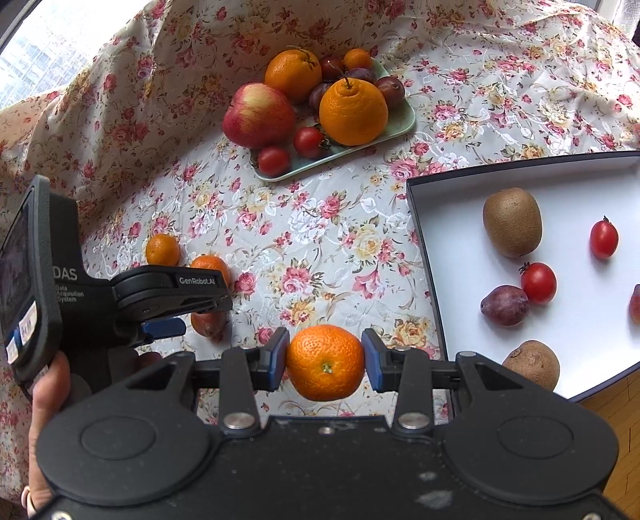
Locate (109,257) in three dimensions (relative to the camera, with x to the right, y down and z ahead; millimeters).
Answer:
(-324, -8, 354)

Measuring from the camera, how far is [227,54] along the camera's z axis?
275 millimetres

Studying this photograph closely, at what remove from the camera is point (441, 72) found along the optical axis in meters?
0.304

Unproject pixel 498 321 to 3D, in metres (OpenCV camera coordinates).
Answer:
(0.136, 0.047, 0.208)

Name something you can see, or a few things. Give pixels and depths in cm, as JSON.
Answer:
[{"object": "mandarin", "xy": [325, 362], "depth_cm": 11.4}, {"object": "white tray", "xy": [579, 320], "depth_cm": 20.4}, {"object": "plum", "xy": [207, 323], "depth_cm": 25.8}, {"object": "green plate", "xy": [394, 130], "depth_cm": 29.4}]

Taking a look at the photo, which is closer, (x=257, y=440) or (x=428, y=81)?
(x=257, y=440)

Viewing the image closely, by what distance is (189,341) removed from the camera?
288 millimetres

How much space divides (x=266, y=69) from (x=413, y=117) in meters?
0.194

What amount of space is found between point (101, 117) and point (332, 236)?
13.27 inches

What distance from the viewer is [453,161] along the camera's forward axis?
270 mm

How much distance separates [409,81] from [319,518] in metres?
0.395

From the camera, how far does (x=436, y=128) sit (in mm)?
285

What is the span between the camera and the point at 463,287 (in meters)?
0.240

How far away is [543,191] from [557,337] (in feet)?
0.473

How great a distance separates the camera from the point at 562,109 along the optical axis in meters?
0.248

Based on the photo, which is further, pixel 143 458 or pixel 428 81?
pixel 428 81

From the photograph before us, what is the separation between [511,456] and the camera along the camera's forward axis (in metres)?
0.040

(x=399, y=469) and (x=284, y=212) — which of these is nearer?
(x=399, y=469)
